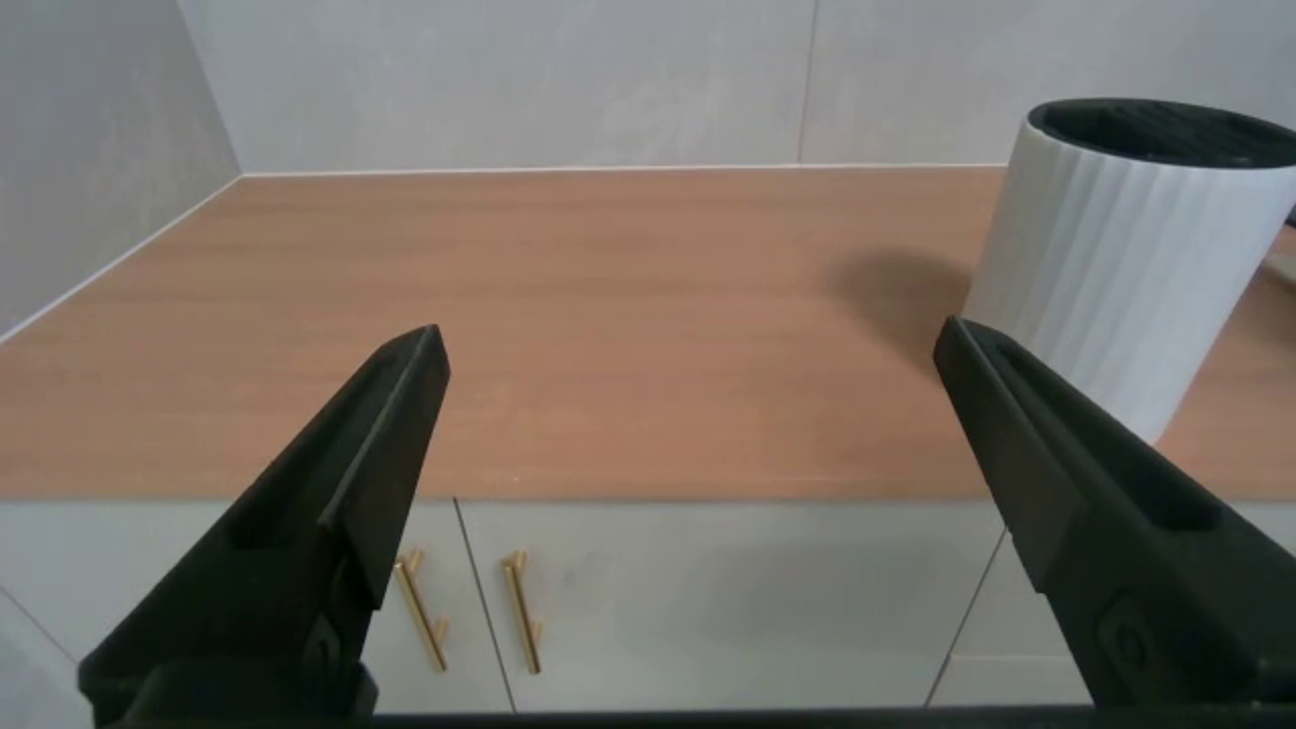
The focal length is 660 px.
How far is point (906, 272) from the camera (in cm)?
60.4
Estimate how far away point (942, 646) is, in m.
0.524
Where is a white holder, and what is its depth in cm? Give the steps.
Position in the image: (1124, 241)
Opposite edges: (1009, 165), (1239, 297)
Size in pixels = √((1239 - 1009)² + (297 - 165)²) = 265 px
Physical size ≈ 13.7 cm
Depth = focal length × physical size / size in pixels = 660 × 13.7 / 265 = 34.1 cm
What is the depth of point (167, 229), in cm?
71.0
